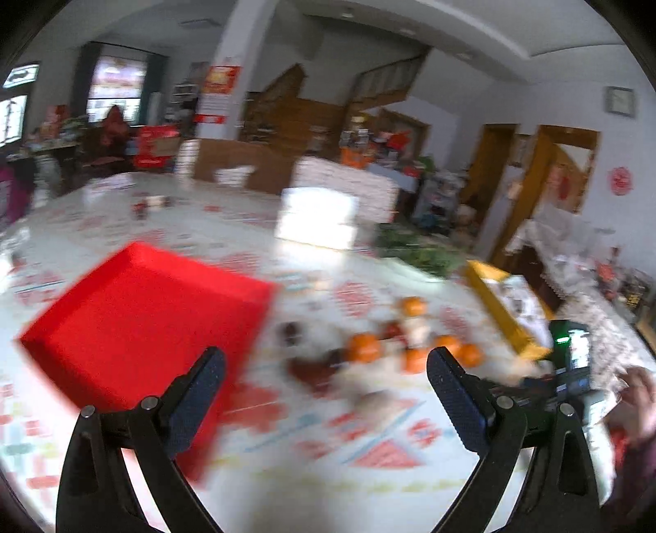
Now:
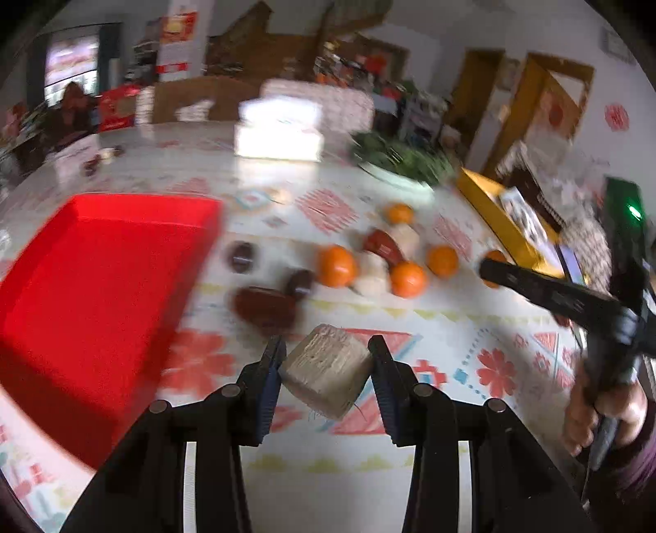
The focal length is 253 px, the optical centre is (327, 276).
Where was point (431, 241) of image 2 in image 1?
[436, 330]
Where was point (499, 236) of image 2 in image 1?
[497, 320]
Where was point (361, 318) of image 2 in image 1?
[378, 387]
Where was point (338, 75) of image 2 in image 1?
[362, 150]
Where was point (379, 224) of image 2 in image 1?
[397, 314]
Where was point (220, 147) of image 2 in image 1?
[262, 223]
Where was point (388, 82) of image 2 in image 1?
[408, 160]
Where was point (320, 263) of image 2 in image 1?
[351, 345]
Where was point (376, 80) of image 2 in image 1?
[398, 156]
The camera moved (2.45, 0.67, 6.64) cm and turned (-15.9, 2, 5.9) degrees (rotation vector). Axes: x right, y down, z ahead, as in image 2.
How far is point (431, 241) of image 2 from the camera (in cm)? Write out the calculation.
Same point in image 1: (436, 330)
Lens distortion: too large to triangulate
Depth ≈ 29.2 cm
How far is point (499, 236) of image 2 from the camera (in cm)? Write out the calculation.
Same point in image 1: (497, 320)
Lens distortion: too large to triangulate
Depth ≈ 35.3 cm
